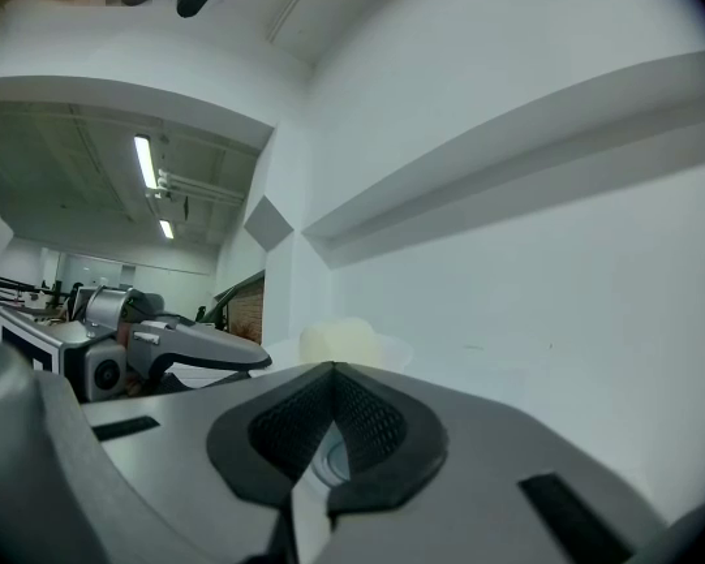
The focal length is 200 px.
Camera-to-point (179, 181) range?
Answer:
201.3 cm
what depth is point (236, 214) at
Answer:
308.5 cm
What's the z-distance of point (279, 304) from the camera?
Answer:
86.1 cm
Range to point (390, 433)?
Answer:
6.7 cm
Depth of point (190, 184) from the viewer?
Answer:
213.6 cm
